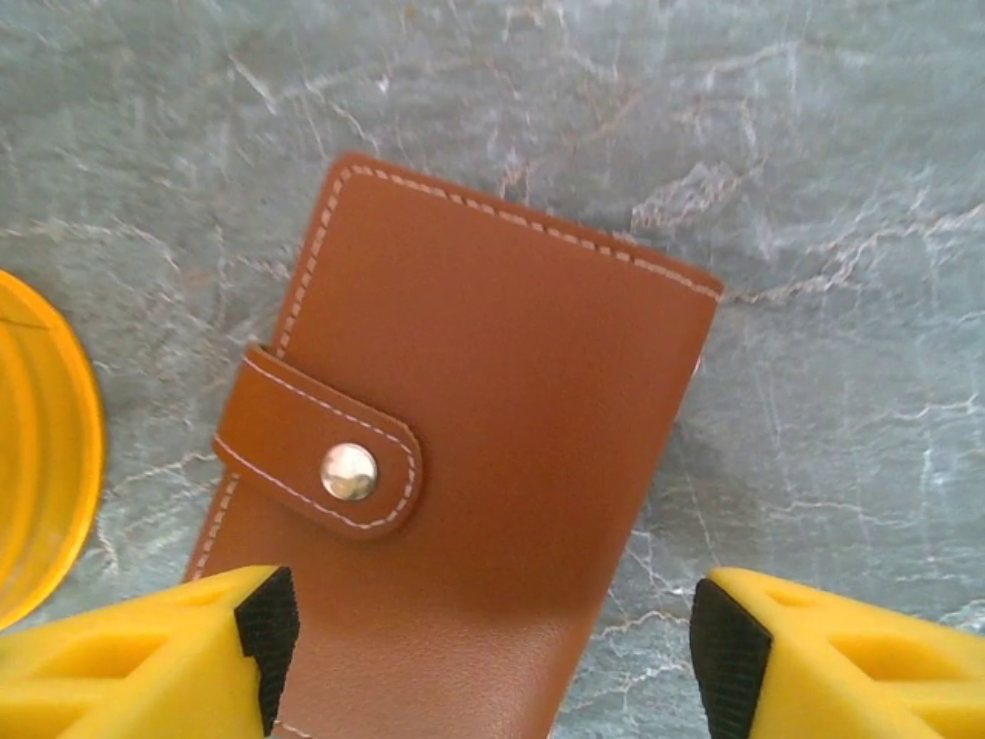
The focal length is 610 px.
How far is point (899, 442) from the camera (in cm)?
11.3
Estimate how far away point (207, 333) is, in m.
0.134
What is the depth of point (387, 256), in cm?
10.7
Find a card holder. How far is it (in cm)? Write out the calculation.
Pixel: (479, 447)
Edges: (228, 398), (621, 555)
Size in the image = √((621 - 228)² + (555 - 398)²) = 423 px
True size ≈ 7.7 cm
Distance = focal length × true size / size in the image = 610 × 7.7 / 423 = 11.1 cm
